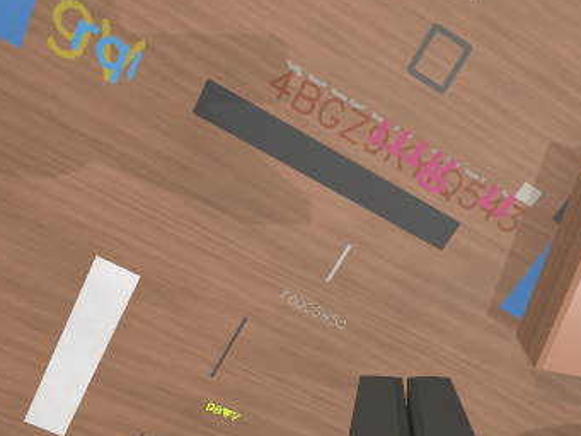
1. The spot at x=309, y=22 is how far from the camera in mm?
133
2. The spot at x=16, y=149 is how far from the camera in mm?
158
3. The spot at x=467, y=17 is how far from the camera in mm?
127
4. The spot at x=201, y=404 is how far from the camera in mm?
185
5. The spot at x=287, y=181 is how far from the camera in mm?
150
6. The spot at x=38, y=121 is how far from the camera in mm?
154
